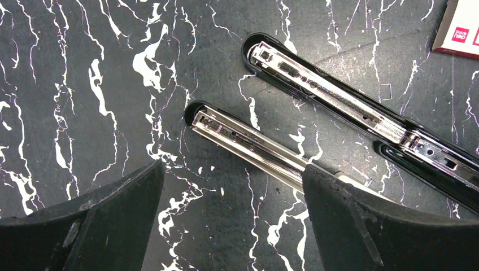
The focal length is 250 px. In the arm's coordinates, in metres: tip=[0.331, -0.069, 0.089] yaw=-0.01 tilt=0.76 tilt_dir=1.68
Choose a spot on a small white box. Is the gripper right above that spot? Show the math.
Small white box: at (456, 42)
Where the gripper would land: (238, 152)
Gap right in the image ~ 0.160 m
Gap up in the image ~ 0.085 m
Image right, in the arm's axes = (cos(yaw), sin(yaw)) = (cos(-0.01), sin(-0.01)) = (1.000, -0.010)
Image up, in the arm's axes = (-sin(yaw), cos(yaw)) = (0.010, 1.000)
Move = gap right * image right + gap up * image up = 0.160 * (1.000, -0.010) + 0.085 * (0.010, 1.000) = (0.161, 0.083) m
New position = tip + move = (0.331, -0.069) + (0.161, 0.083) = (0.492, 0.014) m
Distance to move = sqrt(0.161**2 + 0.083**2) = 0.181 m
Lined up (within 0.02 m)? 0.181 >= 0.02, so no
